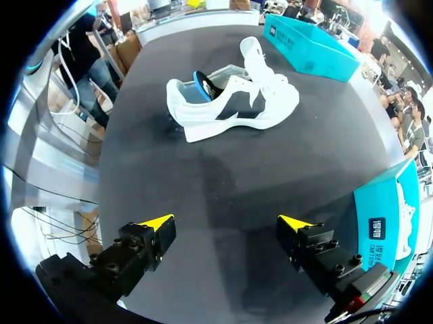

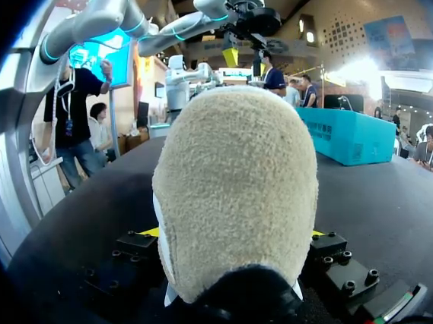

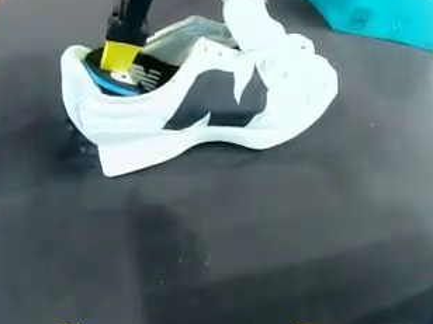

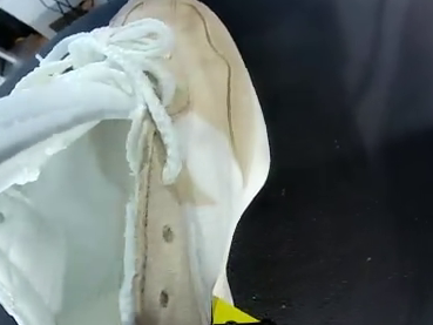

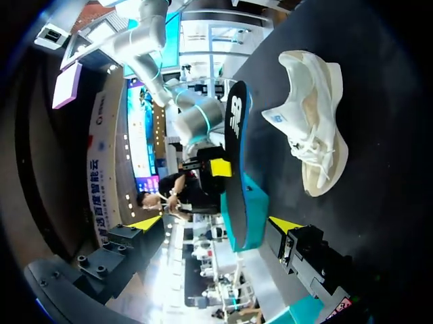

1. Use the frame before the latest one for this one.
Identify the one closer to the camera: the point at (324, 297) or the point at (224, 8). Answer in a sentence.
The point at (324, 297) is closest.
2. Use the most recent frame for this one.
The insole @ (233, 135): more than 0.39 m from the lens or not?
No
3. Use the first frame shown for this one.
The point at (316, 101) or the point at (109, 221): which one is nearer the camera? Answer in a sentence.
The point at (109, 221) is in front.
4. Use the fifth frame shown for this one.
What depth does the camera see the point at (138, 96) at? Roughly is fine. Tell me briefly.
Approximately 5.46 m.
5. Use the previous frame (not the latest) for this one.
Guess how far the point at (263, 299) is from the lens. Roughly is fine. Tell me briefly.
Roughly 0.17 m from the viewpoint.
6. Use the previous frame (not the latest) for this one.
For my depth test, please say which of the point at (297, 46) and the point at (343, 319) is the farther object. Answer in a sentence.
The point at (297, 46) is further.
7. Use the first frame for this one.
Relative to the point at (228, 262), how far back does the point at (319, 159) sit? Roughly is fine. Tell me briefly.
About 0.06 m further away.
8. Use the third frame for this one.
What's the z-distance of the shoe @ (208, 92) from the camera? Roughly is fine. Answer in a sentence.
The camera is 0.35 m from the shoe @ (208, 92).
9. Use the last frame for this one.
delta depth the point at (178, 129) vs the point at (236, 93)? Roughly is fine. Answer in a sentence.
The point at (178, 129) is farther by 0.26 m.
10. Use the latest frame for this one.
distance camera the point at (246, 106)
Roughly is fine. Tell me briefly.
About 0.15 m from the camera.
